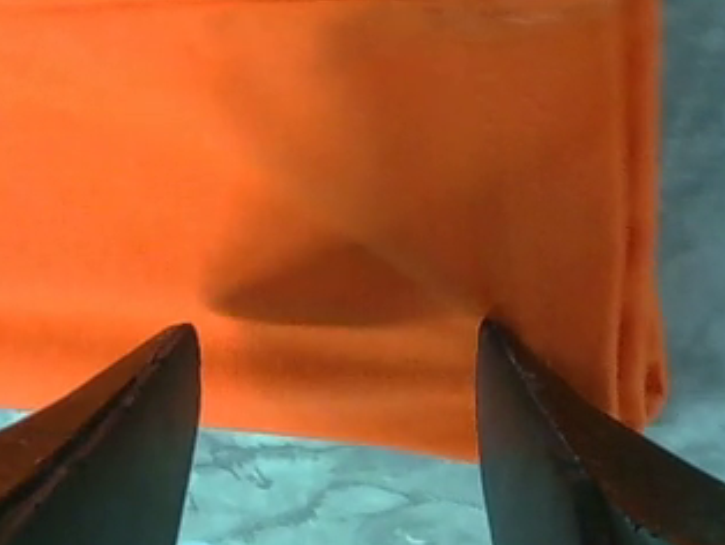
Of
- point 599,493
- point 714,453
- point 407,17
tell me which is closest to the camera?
point 599,493

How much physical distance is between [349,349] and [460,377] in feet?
0.06

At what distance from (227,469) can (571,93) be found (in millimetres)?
108

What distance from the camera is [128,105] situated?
14.5 centimetres

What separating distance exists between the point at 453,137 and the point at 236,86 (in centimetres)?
3.4

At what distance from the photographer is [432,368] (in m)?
0.15

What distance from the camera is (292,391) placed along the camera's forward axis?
6.45 inches

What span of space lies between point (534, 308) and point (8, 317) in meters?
0.10

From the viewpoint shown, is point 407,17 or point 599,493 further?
point 407,17

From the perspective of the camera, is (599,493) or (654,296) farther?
(654,296)

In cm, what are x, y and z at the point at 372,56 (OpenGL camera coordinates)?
(0.1, 3.0, -12.7)

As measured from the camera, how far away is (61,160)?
155mm

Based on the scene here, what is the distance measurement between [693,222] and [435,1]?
4.9 cm

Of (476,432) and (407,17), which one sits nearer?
(407,17)

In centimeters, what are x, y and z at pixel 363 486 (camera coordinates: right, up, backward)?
(0.0, -4.2, -18.0)

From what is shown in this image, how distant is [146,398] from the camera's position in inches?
4.56

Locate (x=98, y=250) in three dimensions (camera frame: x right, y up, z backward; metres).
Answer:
(-0.047, 0.004, -0.161)

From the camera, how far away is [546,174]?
129 mm

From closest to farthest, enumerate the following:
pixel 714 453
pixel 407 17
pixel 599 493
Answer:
pixel 599 493 → pixel 407 17 → pixel 714 453

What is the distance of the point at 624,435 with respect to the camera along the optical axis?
0.10 meters

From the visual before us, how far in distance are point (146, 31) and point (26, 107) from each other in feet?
0.10

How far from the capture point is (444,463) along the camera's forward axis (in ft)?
0.56

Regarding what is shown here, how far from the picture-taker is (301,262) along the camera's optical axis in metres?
0.15
